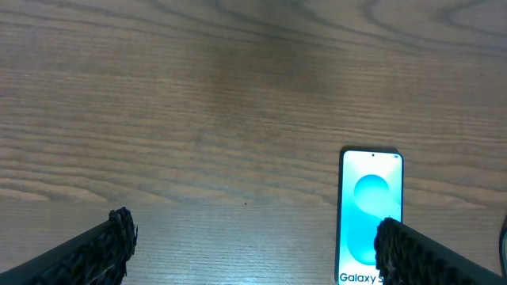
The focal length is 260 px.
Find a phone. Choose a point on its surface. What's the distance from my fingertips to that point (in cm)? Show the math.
Where the fingertips would meet: at (252, 233), depth ≈ 9.5 cm
Phone: at (370, 181), depth ≈ 29.7 cm
Forward = object depth - fingertip depth = 29.7 - 9.5 = 20.2 cm
Right of the fingertips ≈ 13.4 cm
Down from the fingertips ≈ 1.1 cm
Total distance = √(forward² + right² + down²) = √(20.2² + 13.4² + 1.1²) = 24.3 cm
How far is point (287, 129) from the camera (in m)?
0.30
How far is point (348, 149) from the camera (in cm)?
30.7
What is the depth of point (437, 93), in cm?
32.4
